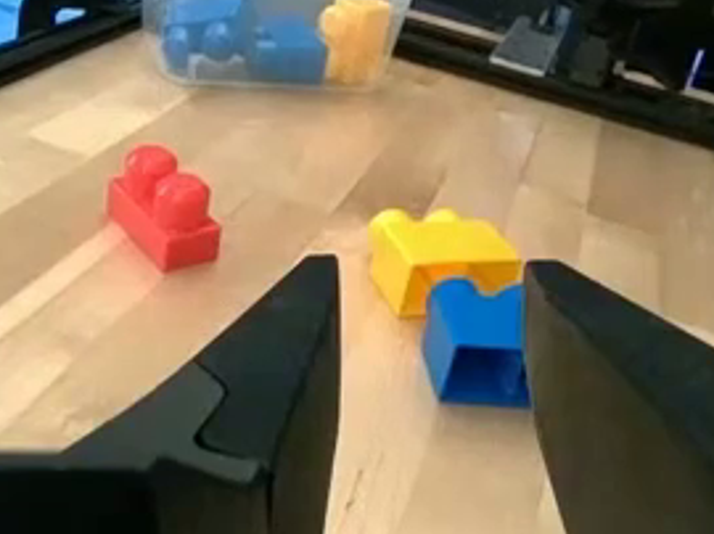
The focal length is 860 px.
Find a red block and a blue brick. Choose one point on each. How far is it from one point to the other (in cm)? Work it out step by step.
Red block: pixel (157, 196), depth ≈ 41.9 cm
Blue brick: pixel (474, 326), depth ≈ 36.7 cm
Difference in the image plane ≈ 15.6 cm
Depth difference = 41.9 - 36.7 = 5.2 cm
Total distance = sqrt(difference in the image plane^2 + depth difference^2) = sqrt(15.6^2 + 5.2^2) = 16.4 cm
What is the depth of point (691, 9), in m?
1.001
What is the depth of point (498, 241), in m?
0.433
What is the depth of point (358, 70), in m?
0.681
